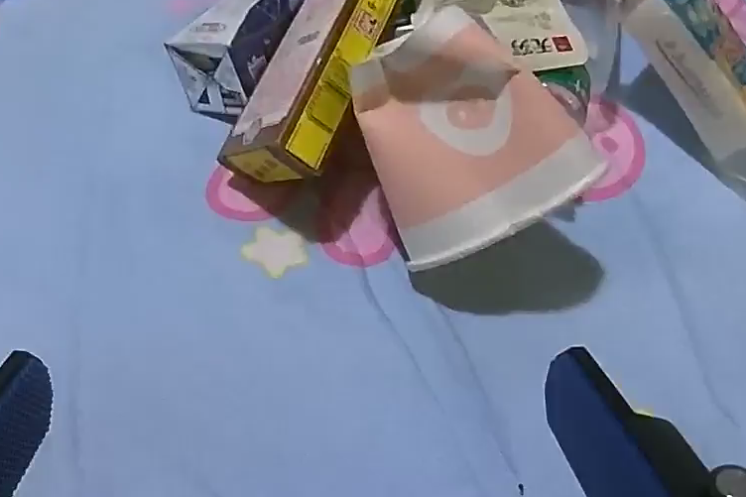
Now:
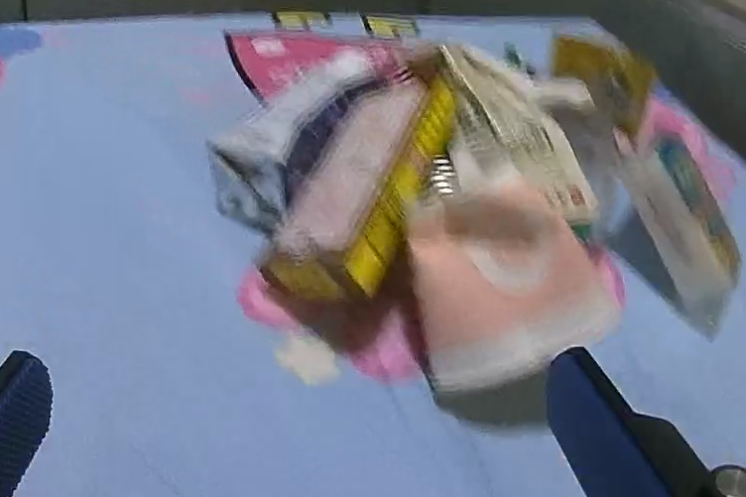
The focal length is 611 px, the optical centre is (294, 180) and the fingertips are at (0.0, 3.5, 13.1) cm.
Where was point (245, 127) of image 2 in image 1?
[200, 21]
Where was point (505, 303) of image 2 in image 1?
[470, 169]
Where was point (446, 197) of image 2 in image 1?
[386, 57]
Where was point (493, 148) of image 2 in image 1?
[459, 1]
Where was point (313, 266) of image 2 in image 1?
[259, 149]
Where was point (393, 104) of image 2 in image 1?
out of view
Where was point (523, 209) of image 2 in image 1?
[475, 60]
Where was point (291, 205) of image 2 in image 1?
[252, 92]
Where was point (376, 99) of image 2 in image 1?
out of view
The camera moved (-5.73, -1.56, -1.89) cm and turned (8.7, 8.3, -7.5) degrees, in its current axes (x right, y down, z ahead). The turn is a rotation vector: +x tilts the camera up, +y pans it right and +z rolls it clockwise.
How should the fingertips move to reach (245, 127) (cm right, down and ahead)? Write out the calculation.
Match in image 1: (200, 21)
Lens distortion: small
With the camera's turn undone = (200, 21) rotated by (-8.7, -8.3, 7.5) degrees = (127, 97)
Disparity in x = 127 − 245 = -118 px
Pixels from centre = 127 − 294 = -167 px
Depth = (focal length × move right − pixels from centre × move ahead) ÷ disparity = (611 × (-5.73) − (-167) × (-1.89)) ÷ (-118) = (-3501.03 − 315.63) ÷ (-118) = -3816.66 ÷ (-118) = 32.3 cm
Right of the camera = (x − centre x) × depth ÷ focal length = (245 − 294) × 32.3 ÷ 611 = -2.6 cm
Down from the camera = (y − centre y) × depth ÷ focal length = (127 − 180) × 32.3 ÷ 611 = -2.8 cm
Offset = (right, down, depth) − fingertips = (-2.6, -2.8, 32.3) − (0.0, 3.5, 13.1) = (-2.6, -6.3, 19.2) cm
Between the fingers? no
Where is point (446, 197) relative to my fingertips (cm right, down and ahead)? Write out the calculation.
Match in image 1: (386, 57)
Lens distortion: small
With the camera's turn undone = (386, 57) rotated by (-8.7, -8.3, 7.5) degrees = (305, 159)
Disparity in x = 305 − 446 = -141 px
Pixels from centre = 305 − 294 = 11 px
Depth = (focal length × move right − pixels from centre × move ahead) ÷ disparity = (611 × (-5.73) − 11 × (-1.89)) ÷ (-141) = (-3501.03 − (-20.79)) ÷ (-141) = -3480.24 ÷ (-141) = 24.7 cm
Right of the camera ≈ 6.3 cm
Down from the camera ≈ 0.7 cm
Offset = (right, down, depth) − fingertips = (6.3, 0.7, 24.7) − (0.0, 3.5, 13.1) = (6.3, -2.8, 11.6) cm
Between the fingers? no
